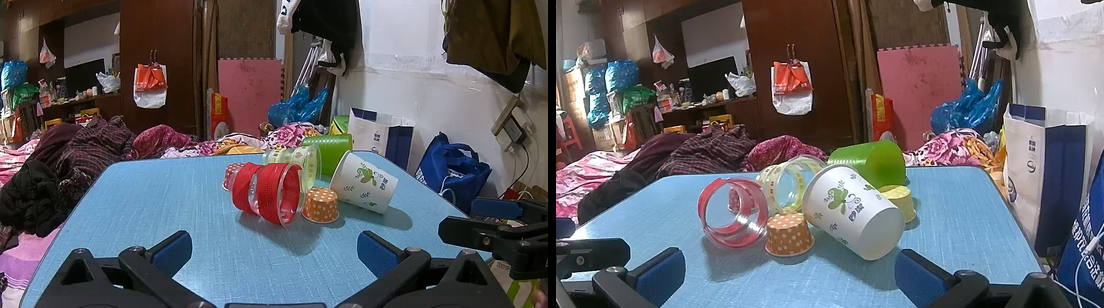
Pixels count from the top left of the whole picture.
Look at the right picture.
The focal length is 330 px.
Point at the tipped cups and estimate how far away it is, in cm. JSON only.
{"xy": [852, 215], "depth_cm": 25.5}
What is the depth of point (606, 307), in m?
0.074
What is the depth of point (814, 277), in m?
0.256
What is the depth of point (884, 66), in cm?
253.9
